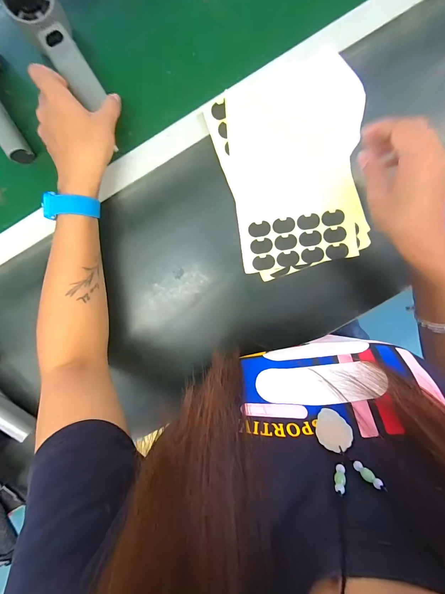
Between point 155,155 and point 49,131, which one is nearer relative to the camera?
point 49,131

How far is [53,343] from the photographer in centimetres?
27.8

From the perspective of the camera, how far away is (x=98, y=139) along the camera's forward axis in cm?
28.5

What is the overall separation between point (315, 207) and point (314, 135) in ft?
0.291

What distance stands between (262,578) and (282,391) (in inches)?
4.55

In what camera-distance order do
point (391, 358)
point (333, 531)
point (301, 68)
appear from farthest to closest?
point (301, 68) > point (391, 358) > point (333, 531)

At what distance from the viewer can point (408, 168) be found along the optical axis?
0.244m

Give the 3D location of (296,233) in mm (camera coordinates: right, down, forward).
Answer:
(97, -84, 356)

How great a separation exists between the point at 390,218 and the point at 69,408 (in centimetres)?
35.4

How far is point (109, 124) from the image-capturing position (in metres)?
0.293

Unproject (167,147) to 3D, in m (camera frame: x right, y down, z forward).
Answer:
(-0.069, -0.188, 0.341)

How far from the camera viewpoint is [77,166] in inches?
10.98

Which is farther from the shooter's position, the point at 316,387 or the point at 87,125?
the point at 87,125

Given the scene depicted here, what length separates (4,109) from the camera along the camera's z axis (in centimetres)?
33.4

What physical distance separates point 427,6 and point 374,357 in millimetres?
428

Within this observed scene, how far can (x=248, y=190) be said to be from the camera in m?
0.350

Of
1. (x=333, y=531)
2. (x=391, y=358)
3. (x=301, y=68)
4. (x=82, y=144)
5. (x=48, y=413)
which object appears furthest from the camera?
(x=301, y=68)

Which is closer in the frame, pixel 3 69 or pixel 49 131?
pixel 49 131

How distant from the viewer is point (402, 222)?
0.857 feet

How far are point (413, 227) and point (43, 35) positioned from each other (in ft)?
1.455

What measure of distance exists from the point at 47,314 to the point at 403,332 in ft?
1.394

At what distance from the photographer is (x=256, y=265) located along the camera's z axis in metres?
0.359

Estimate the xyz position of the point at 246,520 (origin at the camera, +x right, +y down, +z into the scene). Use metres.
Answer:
(0.013, 0.123, 0.149)
